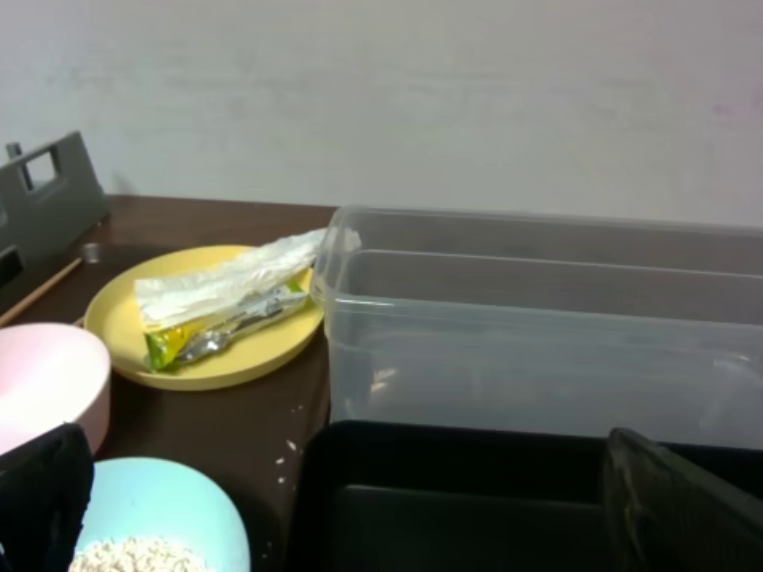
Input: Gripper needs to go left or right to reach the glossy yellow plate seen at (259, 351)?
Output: left
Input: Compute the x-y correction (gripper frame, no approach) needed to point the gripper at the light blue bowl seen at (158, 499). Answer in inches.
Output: left: 3.5 inches, down: 5.1 inches
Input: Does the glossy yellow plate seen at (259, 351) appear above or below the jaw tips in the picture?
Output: above
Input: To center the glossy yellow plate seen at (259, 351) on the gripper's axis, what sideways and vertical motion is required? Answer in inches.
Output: left: 2.4 inches, down: 5.2 inches
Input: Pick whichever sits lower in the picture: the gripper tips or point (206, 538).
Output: point (206, 538)
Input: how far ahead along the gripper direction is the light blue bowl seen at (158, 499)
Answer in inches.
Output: 4.4 inches
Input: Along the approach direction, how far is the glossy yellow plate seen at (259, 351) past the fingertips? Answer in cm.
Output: 25.4 centimetres
